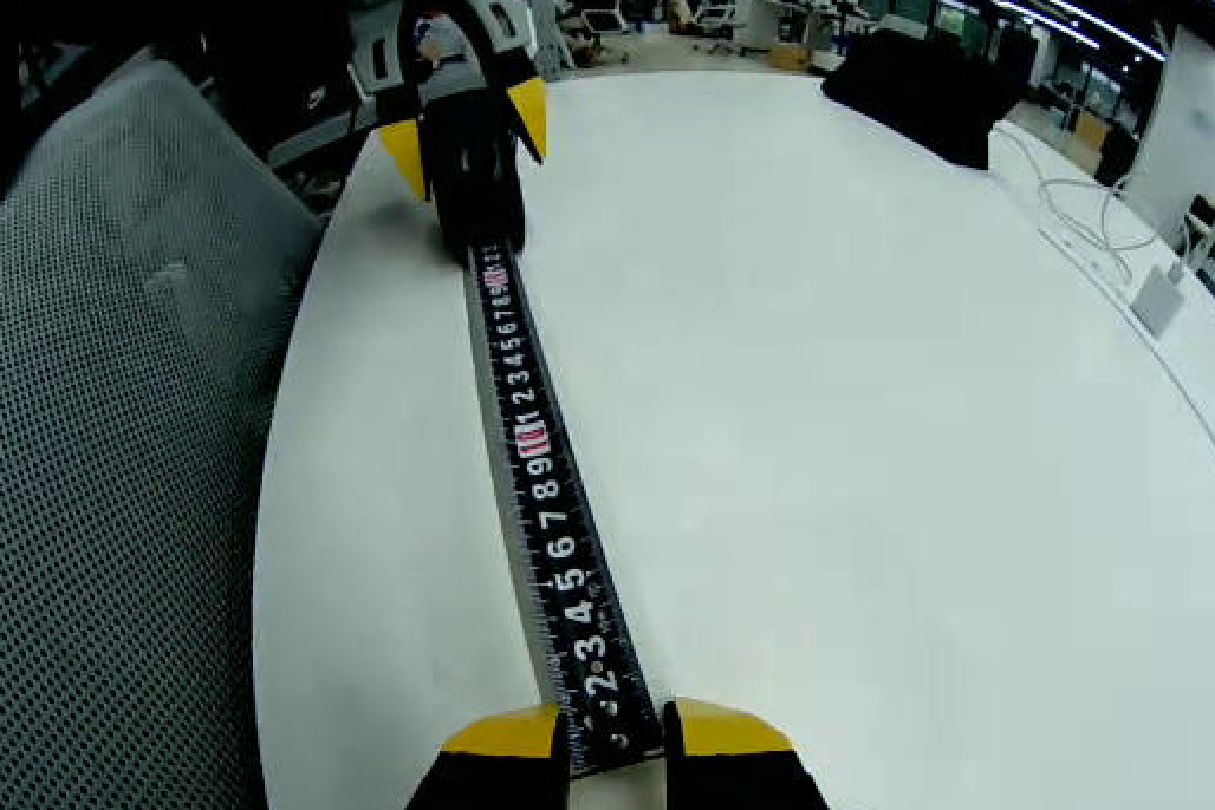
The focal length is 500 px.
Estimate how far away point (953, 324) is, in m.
0.208
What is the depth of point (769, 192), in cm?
28.1
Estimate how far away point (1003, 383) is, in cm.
18.6
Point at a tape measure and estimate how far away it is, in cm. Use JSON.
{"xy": [566, 593], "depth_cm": 13.4}
